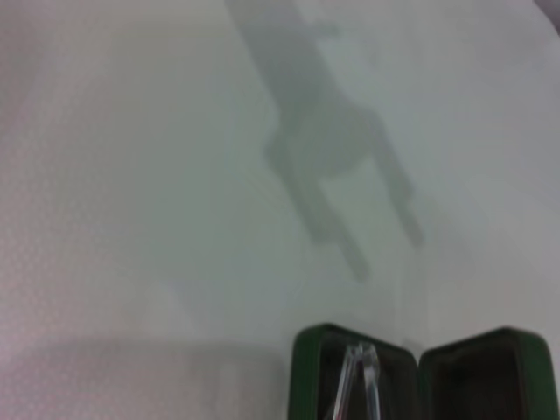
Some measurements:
- range to point [30, 28]: 19.2 cm
- more distant: point [480, 327] or point [2, 405]: point [480, 327]
- point [356, 250] z-depth: 27.2 cm
- depth to point [286, 203]: 24.9 cm
- distance from camera to point [229, 391]: 19.8 cm
- point [229, 391] to point [2, 405] straight line: 7.7 cm
- point [303, 192] camera depth: 25.9 cm
